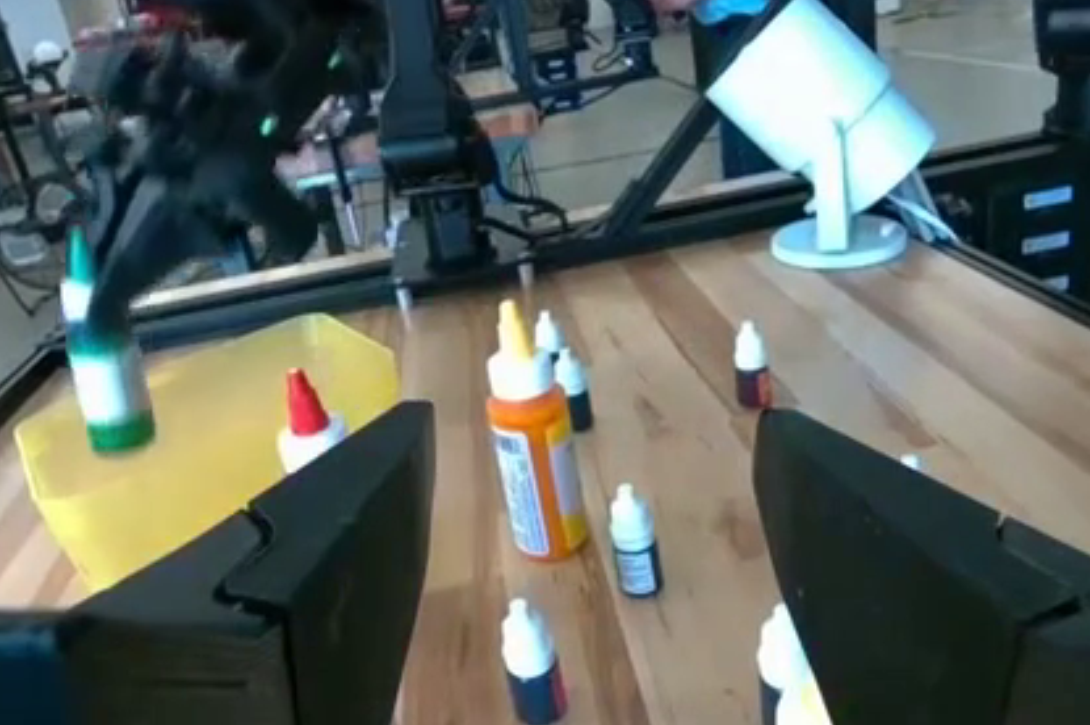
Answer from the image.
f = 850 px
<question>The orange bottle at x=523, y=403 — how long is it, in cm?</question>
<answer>12.0</answer>
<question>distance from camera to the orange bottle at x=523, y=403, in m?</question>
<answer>0.364</answer>
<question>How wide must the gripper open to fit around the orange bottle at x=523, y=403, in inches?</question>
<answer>1.3</answer>
